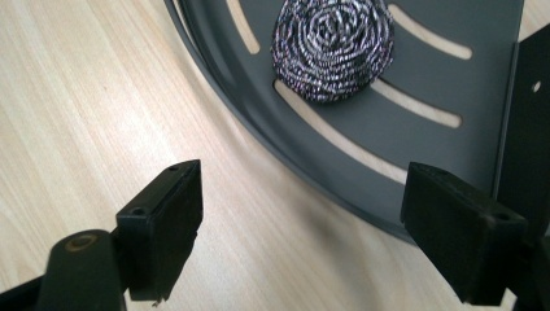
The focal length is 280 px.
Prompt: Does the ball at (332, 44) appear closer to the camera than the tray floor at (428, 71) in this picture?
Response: Yes.

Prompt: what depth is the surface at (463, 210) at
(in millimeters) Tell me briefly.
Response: Looking through the camera, the surface at (463, 210) is about 69mm away.

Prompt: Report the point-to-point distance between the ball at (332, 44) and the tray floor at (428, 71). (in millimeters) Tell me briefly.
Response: The distance of the ball at (332, 44) from the tray floor at (428, 71) is about 71mm.

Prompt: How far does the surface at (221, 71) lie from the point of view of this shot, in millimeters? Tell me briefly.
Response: Measured from the camera, the surface at (221, 71) is 170mm away.

